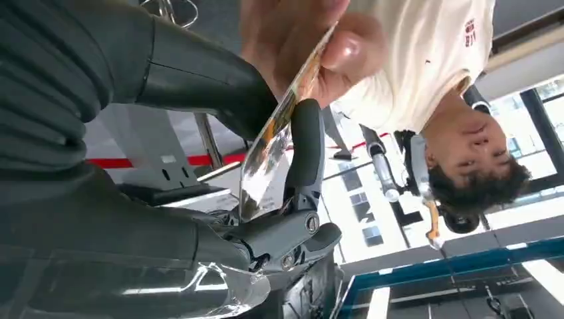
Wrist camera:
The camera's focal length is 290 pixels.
(1) For this image, determine the depth of point (420,194).
Solution: Roughly 5.5 feet.
